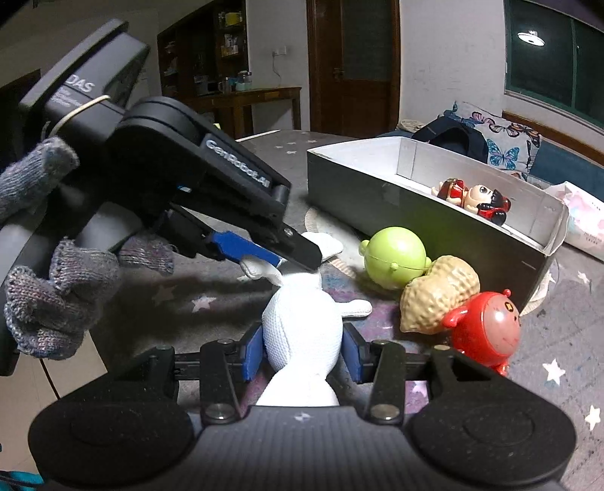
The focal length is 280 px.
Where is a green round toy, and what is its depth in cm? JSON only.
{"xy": [395, 256], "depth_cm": 19.0}
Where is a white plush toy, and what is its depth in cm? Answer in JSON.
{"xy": [301, 317], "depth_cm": 12.2}
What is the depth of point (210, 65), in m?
3.06
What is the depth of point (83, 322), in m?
0.10
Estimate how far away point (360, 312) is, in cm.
19.5
